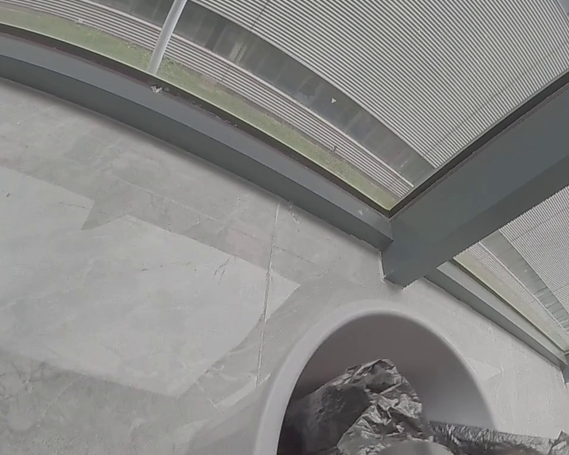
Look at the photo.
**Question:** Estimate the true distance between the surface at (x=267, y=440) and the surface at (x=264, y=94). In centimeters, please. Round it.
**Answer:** About 57 centimeters.

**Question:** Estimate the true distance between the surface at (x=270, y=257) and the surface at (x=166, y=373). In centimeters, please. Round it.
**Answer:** About 25 centimeters.

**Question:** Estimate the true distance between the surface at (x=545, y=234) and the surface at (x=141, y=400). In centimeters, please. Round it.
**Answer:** About 101 centimeters.

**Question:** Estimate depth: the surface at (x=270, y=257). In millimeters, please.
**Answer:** Looks like 505 millimeters.

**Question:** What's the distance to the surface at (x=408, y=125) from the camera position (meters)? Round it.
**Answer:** Its depth is about 0.58 meters.

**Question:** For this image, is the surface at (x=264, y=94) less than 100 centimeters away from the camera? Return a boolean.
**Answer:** True

